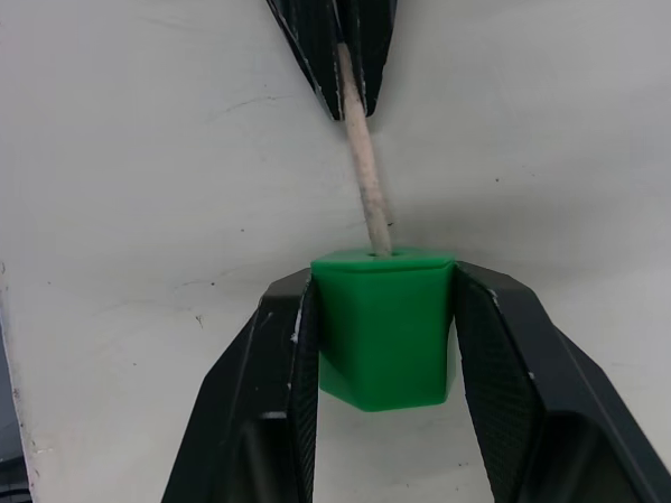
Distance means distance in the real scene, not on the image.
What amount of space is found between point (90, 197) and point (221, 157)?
34 mm

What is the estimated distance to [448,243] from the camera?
0.105 m

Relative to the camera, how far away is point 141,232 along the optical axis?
10.8 centimetres

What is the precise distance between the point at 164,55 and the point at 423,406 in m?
0.101

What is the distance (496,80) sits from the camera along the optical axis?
0.105 metres

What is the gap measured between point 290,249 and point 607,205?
7.9cm

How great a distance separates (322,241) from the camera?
0.107 meters

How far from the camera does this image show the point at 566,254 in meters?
0.107

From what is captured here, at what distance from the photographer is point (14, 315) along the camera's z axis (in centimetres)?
10.9

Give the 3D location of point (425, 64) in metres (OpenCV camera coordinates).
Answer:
(0.021, -0.045, 0.104)

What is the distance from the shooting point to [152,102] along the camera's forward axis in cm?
10.7

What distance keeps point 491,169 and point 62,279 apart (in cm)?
10.9

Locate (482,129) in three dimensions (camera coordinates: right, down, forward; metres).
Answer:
(0.036, -0.030, 0.105)

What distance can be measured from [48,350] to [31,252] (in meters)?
0.025

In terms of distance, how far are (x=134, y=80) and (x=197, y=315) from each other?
0.195 ft

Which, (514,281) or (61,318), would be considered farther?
(61,318)

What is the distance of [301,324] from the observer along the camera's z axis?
7.2 centimetres

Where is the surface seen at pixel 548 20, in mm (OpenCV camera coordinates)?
(52, -56, 104)

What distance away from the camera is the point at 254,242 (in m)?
0.108
